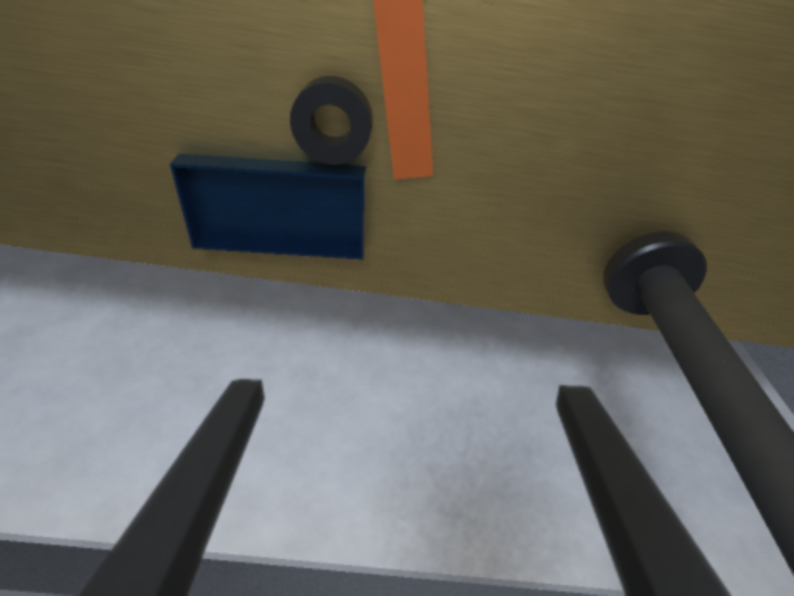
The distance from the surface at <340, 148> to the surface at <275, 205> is 9.3 cm.
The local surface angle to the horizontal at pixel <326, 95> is 0 degrees.
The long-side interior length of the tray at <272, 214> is 15.7 cm.
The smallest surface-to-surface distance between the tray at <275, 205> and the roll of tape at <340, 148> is 0.8 cm.
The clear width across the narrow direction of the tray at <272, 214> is 8.0 cm.
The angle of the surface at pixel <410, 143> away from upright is 90 degrees.
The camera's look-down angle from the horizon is 50 degrees.
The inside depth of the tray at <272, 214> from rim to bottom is 1.8 cm.
